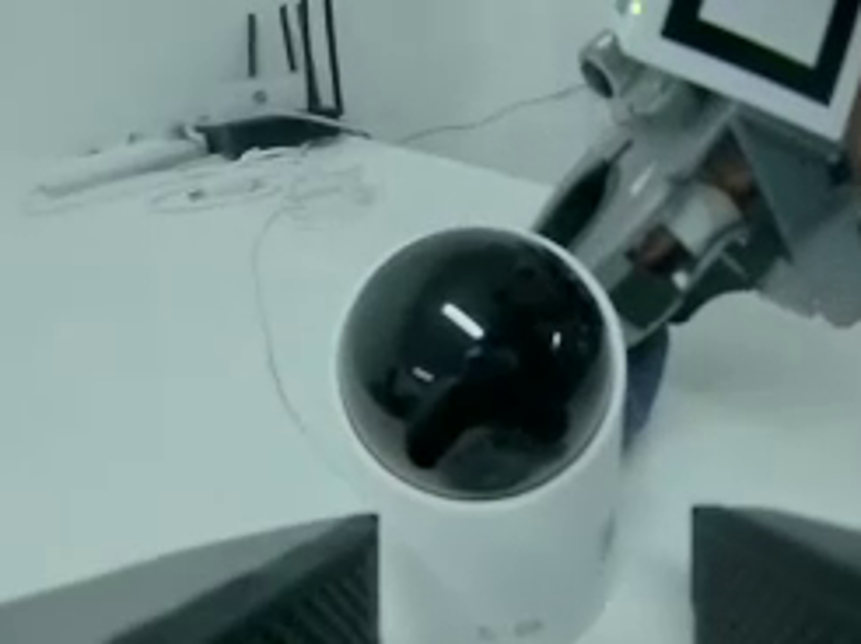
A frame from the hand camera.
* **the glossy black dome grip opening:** 0.057 m
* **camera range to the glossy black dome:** 0.102 m
